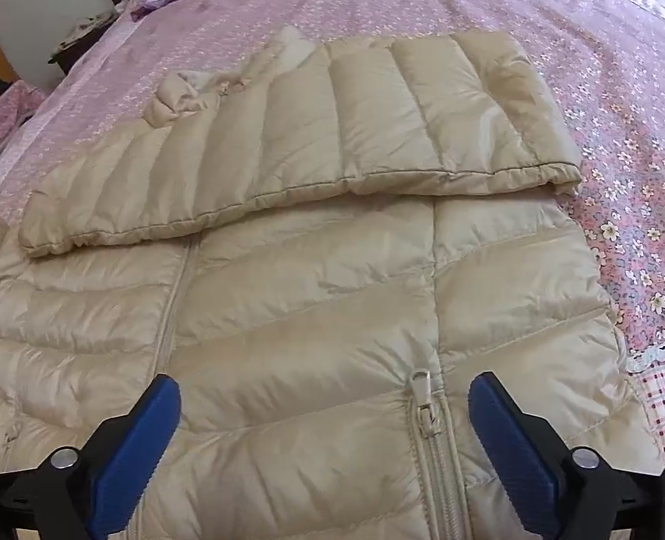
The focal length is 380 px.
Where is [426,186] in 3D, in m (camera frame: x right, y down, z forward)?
(0.046, -0.041, 0.183)

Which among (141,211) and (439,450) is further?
(141,211)

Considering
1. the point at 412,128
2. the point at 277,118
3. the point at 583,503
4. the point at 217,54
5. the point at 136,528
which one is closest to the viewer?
the point at 583,503

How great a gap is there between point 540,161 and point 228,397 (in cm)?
18.5

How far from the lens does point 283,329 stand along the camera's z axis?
165 millimetres

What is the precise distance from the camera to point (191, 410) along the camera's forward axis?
0.501ft

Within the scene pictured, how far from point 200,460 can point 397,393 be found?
0.084 m

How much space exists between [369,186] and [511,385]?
0.115 metres

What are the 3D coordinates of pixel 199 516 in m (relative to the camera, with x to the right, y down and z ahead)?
(-0.052, 0.096, 0.121)

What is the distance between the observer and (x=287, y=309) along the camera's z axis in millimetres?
172

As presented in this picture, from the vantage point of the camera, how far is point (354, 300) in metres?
0.165

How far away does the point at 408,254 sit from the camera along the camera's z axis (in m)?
0.173

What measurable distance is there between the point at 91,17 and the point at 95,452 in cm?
227.4

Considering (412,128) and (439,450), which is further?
(412,128)

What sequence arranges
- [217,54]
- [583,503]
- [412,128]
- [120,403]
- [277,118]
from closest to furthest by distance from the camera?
[583,503]
[120,403]
[412,128]
[277,118]
[217,54]

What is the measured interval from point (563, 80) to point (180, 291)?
0.345 metres

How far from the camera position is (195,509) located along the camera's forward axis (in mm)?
123

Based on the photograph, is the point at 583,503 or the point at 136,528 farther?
the point at 136,528

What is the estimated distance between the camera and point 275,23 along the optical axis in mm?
510

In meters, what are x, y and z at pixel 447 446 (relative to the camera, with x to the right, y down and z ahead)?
(0.041, 0.063, 0.123)

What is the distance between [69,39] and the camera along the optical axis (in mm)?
1277

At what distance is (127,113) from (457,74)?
1.436ft

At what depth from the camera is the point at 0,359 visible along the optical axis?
0.214 meters
